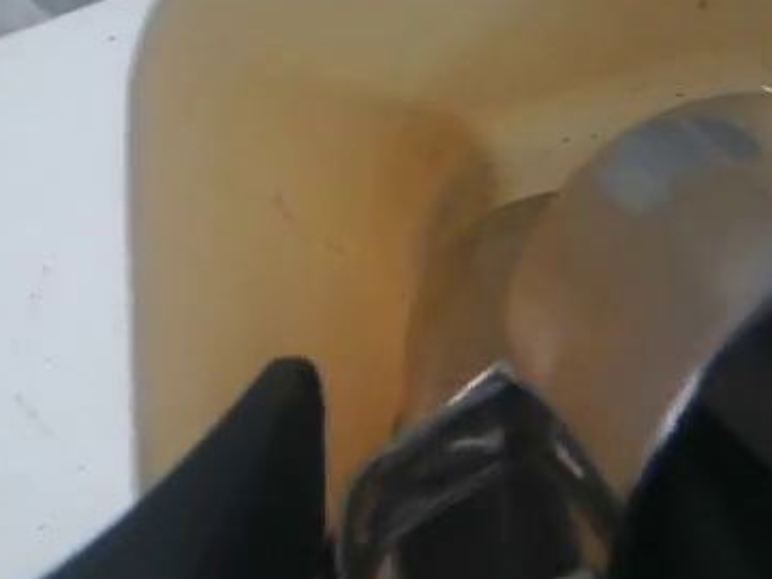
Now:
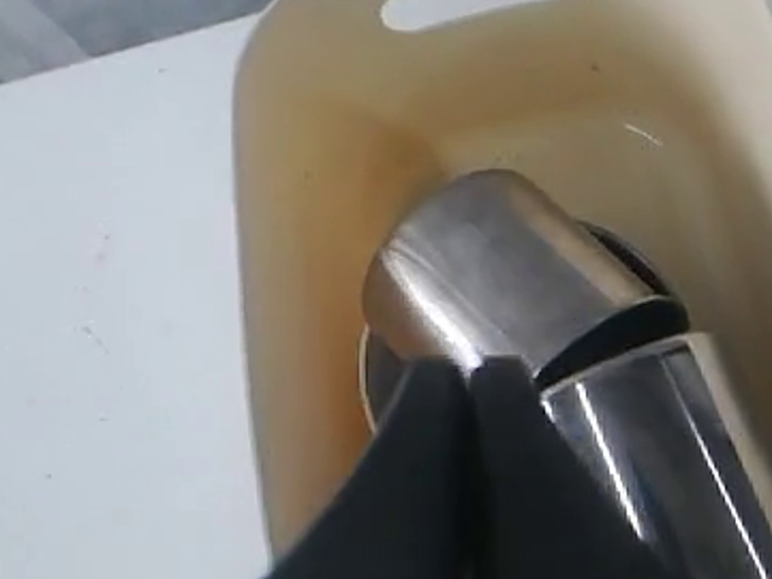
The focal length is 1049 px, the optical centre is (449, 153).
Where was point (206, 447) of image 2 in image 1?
hidden
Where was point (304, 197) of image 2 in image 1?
[277, 236]
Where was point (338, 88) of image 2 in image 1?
[323, 63]
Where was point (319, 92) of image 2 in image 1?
[291, 73]
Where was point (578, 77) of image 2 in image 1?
[680, 19]
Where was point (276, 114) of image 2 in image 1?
[218, 116]
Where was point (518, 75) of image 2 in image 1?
[591, 22]
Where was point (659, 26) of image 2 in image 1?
out of view
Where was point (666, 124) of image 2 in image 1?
out of view
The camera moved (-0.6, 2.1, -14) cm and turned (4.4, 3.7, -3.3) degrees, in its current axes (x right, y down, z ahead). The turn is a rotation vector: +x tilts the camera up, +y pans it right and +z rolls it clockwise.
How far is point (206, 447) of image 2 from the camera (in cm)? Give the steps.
Same point in image 1: hidden, so can't triangulate
Depth by eye ≈ 45.6 cm
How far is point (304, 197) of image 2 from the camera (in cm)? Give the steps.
Same point in image 1: (277, 236)
Lens distortion: small
Corrected for the turn = (277, 236) rotated by (-4.4, -3.7, 3.3) degrees = (198, 307)
Parallax in y = 307 − 197 = 110 px
Pixels from centre = 307 − 153 = 154 px
Depth = (focal length × move down − pixels from centre × move ahead) / parallax = (1049 × 2.1 − 154 × (-14)) / 110 = (2202.9 − (-2156)) / 110 = 4358.9 / 110 = 39.6 cm
